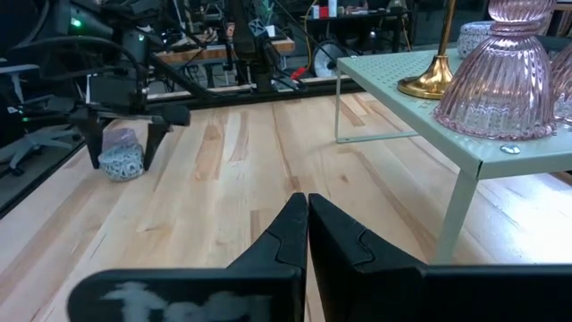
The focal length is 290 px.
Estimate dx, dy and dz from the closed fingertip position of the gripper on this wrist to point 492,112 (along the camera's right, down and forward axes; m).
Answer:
(0.114, -0.047, 0.063)

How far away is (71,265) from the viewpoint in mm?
293

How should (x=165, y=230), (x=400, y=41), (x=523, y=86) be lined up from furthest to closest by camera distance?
1. (x=400, y=41)
2. (x=165, y=230)
3. (x=523, y=86)

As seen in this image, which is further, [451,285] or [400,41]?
[400,41]

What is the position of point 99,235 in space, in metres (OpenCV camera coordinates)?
(-0.212, 0.086, 0.329)

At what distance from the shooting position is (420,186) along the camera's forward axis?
37.0cm

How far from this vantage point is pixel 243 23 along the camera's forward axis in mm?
612

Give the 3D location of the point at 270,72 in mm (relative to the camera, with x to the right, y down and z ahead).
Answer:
(-36, -210, 698)

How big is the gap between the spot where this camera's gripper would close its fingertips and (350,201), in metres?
0.26

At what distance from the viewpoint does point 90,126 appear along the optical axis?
400 mm

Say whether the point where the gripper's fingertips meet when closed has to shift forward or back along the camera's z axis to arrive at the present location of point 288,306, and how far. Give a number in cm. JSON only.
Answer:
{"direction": "back", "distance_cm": 7.5}

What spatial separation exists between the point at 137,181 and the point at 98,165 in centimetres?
6.5

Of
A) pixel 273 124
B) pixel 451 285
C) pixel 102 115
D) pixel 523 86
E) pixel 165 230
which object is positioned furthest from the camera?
pixel 273 124

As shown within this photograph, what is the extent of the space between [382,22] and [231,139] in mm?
3605

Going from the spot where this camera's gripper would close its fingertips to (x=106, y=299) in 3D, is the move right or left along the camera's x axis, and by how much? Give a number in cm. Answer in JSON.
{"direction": "left", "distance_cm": 3.1}

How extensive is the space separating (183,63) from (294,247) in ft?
5.61

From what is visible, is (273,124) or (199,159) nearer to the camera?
(199,159)

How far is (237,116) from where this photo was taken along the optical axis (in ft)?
2.09

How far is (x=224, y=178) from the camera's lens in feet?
1.38

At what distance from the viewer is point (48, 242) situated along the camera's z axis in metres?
0.32

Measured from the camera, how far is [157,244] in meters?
0.31

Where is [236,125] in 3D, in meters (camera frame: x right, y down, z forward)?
(-0.100, -0.070, 0.594)

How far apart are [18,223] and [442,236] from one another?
0.47 metres

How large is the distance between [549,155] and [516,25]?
0.08 meters

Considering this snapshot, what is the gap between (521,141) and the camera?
16.7 centimetres

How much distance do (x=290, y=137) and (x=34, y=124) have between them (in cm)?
63.6

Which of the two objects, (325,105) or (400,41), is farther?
(400,41)
